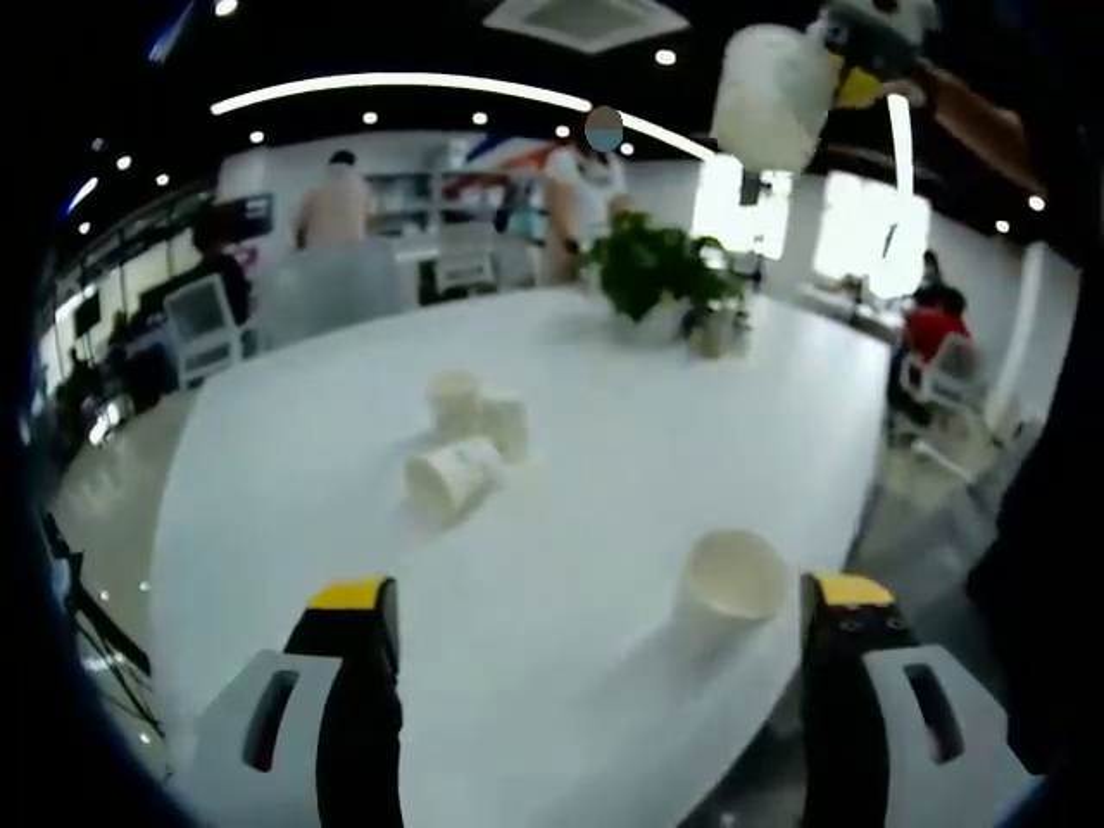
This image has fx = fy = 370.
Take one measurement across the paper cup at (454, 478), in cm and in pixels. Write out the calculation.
Actual size ≈ 6.5 cm
Opposite edges: (445, 447), (465, 512)
Size in pixels = √((465 − 445)² + (512 − 447)²) = 68 px
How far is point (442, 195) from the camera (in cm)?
403.4
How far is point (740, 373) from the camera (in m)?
0.748
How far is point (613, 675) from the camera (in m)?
0.227
